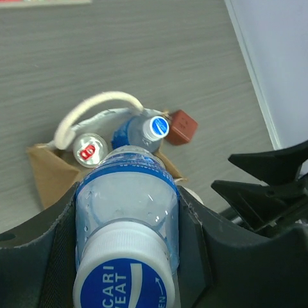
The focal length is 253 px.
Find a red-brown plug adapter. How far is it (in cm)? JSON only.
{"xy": [179, 126], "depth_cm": 53.8}
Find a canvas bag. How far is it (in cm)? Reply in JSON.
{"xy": [46, 170], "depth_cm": 40.6}
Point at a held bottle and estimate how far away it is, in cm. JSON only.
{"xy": [126, 192], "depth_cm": 10.6}
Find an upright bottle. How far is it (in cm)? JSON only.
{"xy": [146, 128], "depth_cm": 34.6}
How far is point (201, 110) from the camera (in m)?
0.64
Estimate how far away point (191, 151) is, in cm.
61.3
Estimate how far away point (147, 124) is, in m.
0.34
